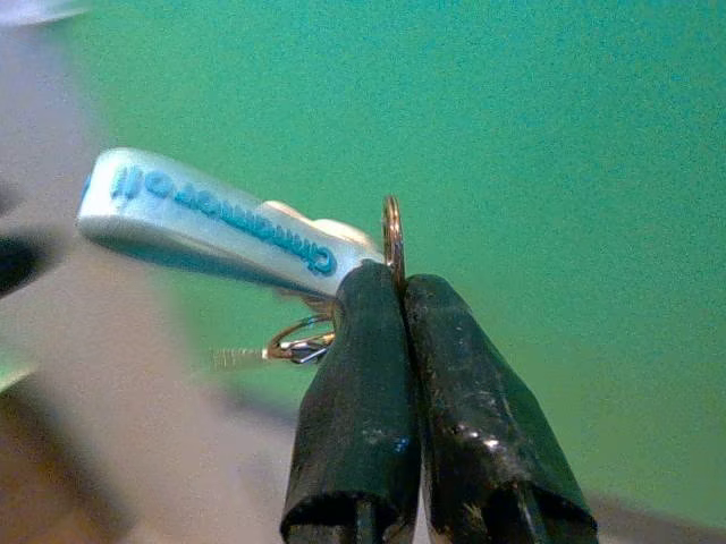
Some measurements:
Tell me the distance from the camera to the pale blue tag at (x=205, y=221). 3.5in.
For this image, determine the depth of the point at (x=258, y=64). 7.8in.
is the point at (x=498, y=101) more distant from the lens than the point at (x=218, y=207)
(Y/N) Y.
